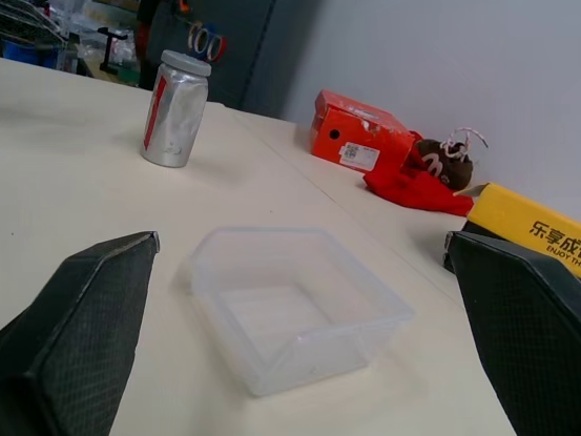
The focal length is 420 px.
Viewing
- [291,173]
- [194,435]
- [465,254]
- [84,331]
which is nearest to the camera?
[84,331]

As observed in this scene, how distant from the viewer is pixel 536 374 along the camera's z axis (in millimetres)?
69

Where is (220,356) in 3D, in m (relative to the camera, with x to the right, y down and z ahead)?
(-0.039, 0.077, 0.231)

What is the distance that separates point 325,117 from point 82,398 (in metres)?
0.664

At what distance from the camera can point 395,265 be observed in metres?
0.430

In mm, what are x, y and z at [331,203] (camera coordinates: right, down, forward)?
(52, -20, 534)

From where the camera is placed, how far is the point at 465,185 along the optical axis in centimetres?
77.3

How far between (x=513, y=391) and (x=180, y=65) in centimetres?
40.5

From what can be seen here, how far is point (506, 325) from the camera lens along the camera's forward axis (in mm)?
78

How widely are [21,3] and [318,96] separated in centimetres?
57.9

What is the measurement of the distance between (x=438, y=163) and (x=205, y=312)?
642 mm

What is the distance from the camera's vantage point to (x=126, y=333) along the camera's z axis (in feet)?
0.261

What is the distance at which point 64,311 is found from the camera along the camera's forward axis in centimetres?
5.9

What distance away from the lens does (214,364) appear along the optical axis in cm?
22.5

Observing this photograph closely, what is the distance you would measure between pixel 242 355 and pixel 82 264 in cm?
16.4

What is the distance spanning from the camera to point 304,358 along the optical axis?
8.57 inches

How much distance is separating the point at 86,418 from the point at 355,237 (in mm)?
409

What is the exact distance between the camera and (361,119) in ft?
2.277

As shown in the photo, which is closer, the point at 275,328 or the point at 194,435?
the point at 194,435

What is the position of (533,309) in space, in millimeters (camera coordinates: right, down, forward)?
(41, 16, 71)

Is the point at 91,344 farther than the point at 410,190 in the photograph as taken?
No

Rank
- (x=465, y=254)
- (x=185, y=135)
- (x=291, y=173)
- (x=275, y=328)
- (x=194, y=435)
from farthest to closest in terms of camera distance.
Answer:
(x=291, y=173) → (x=185, y=135) → (x=275, y=328) → (x=194, y=435) → (x=465, y=254)

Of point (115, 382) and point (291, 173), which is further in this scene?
point (291, 173)
